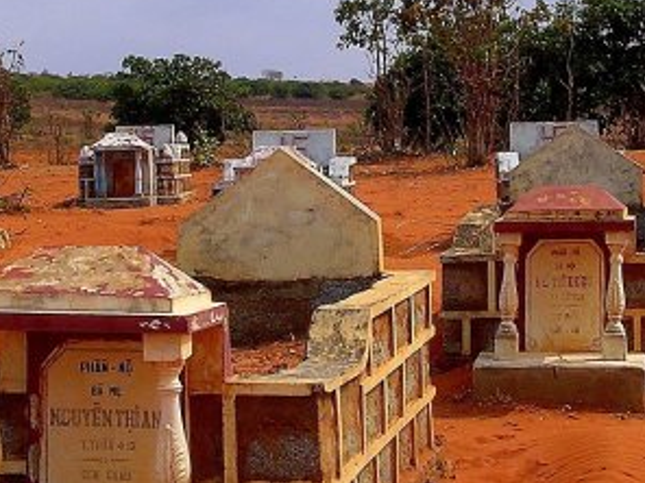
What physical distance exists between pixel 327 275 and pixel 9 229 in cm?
1756

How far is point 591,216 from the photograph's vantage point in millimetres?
13521

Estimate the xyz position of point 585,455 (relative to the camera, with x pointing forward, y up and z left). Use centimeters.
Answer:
(1090, -168, -204)

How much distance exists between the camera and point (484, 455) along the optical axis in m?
11.7

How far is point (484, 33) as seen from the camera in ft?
123

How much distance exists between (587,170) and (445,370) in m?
3.15

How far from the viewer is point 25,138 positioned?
59.4 meters

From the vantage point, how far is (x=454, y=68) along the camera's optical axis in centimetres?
4153

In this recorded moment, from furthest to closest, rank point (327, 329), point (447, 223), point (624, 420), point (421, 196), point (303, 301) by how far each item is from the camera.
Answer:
point (421, 196)
point (447, 223)
point (624, 420)
point (303, 301)
point (327, 329)

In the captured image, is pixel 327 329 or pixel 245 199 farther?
pixel 245 199

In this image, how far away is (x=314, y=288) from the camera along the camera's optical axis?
36.1 feet

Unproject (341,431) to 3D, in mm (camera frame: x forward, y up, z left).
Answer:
(7770, -1077, -104)

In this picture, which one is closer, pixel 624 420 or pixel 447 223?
pixel 624 420

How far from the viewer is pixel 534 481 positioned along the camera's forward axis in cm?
1072

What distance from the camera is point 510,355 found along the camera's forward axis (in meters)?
14.0

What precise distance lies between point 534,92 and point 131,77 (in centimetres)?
1754

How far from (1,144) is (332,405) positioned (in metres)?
41.4

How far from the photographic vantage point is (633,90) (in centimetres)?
4146

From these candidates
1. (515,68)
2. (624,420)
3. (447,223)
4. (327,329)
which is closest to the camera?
(327,329)

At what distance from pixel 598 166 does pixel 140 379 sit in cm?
1022

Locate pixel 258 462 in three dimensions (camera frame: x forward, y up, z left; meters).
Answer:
(7.43, -1.20, 0.35)

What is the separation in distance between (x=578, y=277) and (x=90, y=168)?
2151cm
